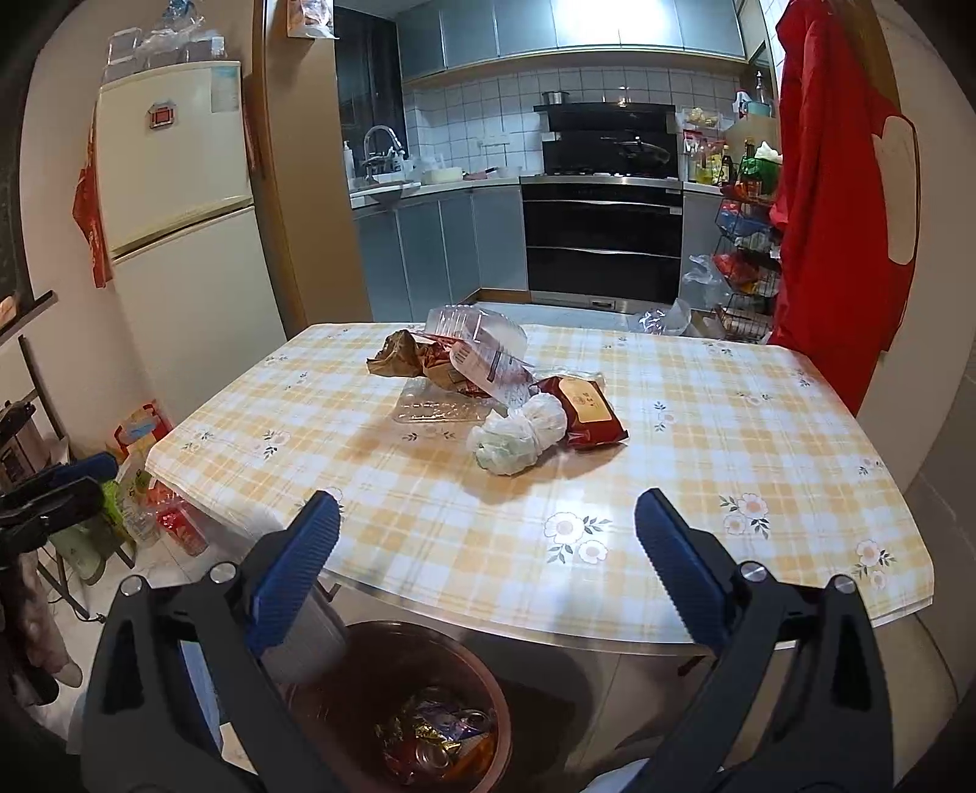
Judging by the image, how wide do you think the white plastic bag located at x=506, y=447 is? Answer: ~6.1 centimeters
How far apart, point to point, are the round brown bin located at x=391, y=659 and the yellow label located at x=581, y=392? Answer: ~42.5 centimeters
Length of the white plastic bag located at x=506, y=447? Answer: ~10.6 centimeters
